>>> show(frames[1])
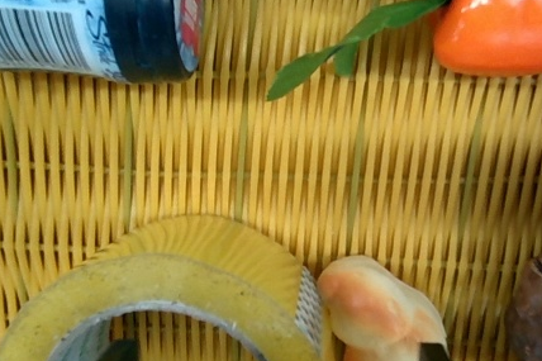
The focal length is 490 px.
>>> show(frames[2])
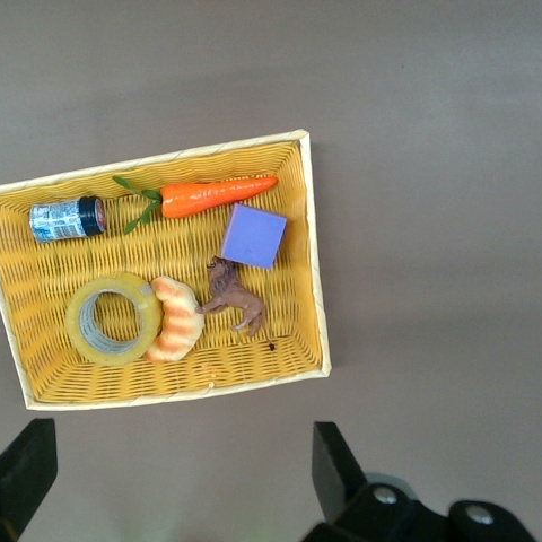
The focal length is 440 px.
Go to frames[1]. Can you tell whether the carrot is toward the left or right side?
right
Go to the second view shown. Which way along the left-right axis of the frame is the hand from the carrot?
right
